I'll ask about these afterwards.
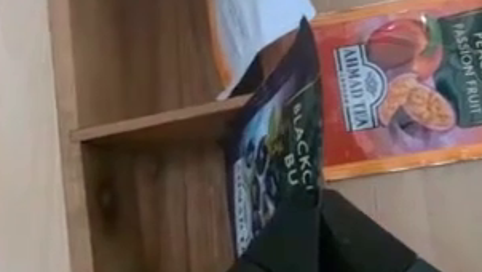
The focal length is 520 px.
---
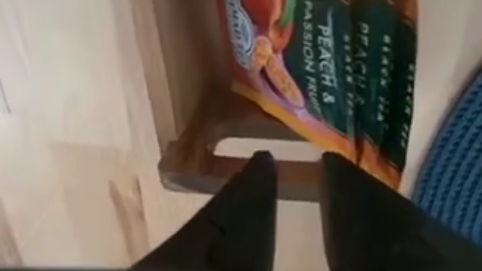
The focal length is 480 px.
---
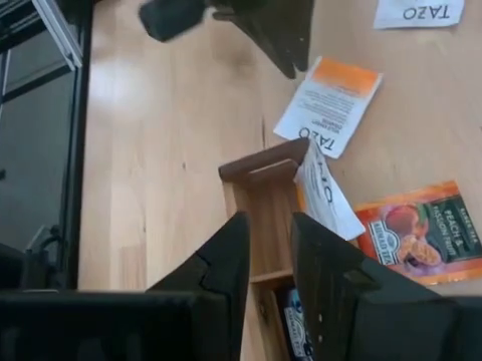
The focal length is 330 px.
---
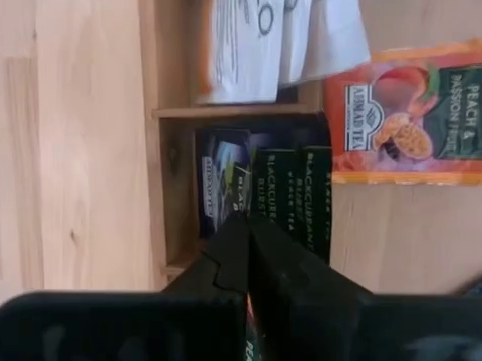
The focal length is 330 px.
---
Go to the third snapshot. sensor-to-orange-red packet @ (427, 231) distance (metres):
0.229
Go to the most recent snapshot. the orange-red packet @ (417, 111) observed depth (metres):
0.163
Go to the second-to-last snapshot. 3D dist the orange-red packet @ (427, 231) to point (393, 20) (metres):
0.184
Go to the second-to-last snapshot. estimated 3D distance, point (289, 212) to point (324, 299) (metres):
0.191
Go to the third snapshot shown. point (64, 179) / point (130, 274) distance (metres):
0.159
